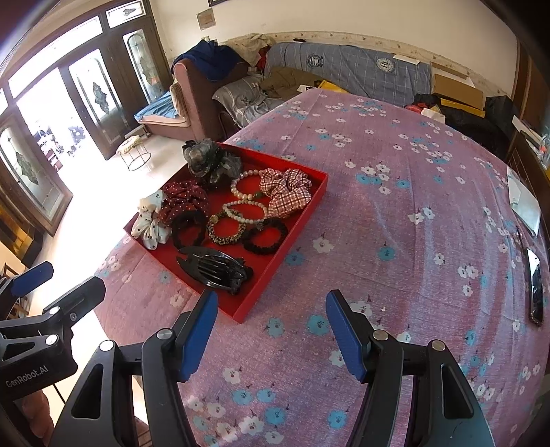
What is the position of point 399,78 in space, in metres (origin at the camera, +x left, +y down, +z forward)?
(-0.887, -1.098, 0.945)

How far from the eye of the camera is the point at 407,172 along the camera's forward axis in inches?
12.80

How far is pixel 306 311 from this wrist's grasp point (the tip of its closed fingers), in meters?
0.11

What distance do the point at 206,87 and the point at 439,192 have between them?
1.78m

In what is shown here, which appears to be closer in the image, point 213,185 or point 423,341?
point 423,341

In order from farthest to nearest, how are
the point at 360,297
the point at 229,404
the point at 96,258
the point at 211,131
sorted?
the point at 211,131, the point at 96,258, the point at 360,297, the point at 229,404

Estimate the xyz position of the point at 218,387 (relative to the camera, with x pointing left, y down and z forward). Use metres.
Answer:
(0.057, 0.160, 0.179)

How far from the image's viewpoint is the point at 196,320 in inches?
3.25

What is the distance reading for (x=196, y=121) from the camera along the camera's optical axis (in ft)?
5.24

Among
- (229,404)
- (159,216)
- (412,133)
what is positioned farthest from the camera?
(412,133)

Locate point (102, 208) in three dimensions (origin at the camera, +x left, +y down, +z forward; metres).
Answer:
(1.779, -0.307, 1.681)

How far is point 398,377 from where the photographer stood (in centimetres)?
4.9

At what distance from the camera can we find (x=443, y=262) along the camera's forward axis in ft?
0.73

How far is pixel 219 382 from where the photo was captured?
183mm

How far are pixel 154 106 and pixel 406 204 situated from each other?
3.01 meters

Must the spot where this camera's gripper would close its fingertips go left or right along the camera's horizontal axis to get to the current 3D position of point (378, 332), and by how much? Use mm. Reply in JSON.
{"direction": "right", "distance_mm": 43}

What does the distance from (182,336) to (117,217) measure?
6.665 ft

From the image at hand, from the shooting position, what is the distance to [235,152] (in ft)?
1.18

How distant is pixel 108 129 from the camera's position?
218.2 cm

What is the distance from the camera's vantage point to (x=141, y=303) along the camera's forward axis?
0.24 metres

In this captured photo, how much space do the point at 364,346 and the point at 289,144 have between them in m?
0.41

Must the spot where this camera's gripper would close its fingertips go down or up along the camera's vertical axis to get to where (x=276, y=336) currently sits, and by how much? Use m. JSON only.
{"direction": "down", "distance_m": 0.070}

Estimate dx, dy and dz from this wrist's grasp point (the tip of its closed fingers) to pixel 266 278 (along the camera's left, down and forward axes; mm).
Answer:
(7, 10, 105)

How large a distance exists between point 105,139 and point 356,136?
138.31 inches

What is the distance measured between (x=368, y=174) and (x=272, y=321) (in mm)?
288

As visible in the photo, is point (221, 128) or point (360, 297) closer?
point (360, 297)

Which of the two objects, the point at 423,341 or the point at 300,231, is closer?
the point at 423,341
